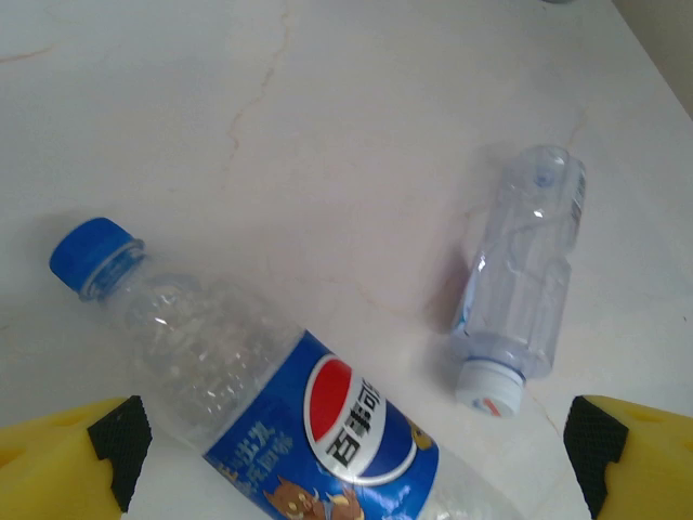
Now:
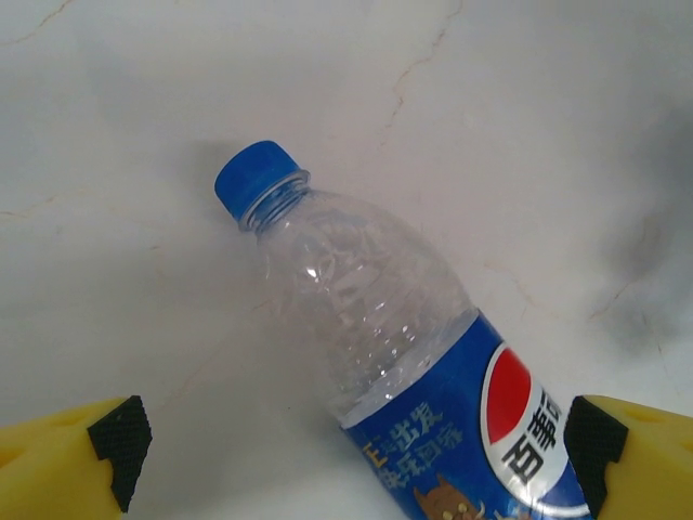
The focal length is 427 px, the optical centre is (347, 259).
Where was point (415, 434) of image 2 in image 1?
[255, 449]
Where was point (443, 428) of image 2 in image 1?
[276, 439]
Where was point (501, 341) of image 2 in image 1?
[325, 353]
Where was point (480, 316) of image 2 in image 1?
[305, 338]
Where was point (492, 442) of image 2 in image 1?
[316, 440]
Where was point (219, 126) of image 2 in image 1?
[55, 198]
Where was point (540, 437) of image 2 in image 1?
[356, 426]
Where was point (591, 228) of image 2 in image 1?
[421, 229]
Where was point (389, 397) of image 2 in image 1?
[229, 423]
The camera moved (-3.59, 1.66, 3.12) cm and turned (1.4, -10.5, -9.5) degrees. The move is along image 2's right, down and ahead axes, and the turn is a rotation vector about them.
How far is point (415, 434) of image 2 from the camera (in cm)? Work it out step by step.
Same point in image 1: (255, 449)
Lens distortion: small
Without the rotation = (255, 449) rotated by (-1.4, 10.5, 9.5) degrees = (304, 445)
Shift in x = 304 − 415 = -111 px
Pixels from centre = 304 − 347 = -43 px
Depth = (focal length × move right − pixels from centre × move ahead) ÷ shift = (427 × (-3.59) − (-43) × 3.12) ÷ (-111) = (-1532.93 − (-134.16)) ÷ (-111) = -1398.77 ÷ (-111) = 12.6 cm
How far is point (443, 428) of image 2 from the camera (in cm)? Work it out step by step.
Same point in image 1: (276, 439)
Lens distortion: small
Without the rotation = (276, 439) rotated by (-1.4, 10.5, 9.5) degrees = (325, 440)
Shift in x = 325 − 443 = -118 px
Pixels from centre = 325 − 347 = -22 px
Depth = (focal length × move right − pixels from centre × move ahead) ÷ shift = (427 × (-3.59) − (-22) × 3.12) ÷ (-118) = (-1532.93 − (-68.64)) ÷ (-118) = -1464.29 ÷ (-118) = 12.4 cm
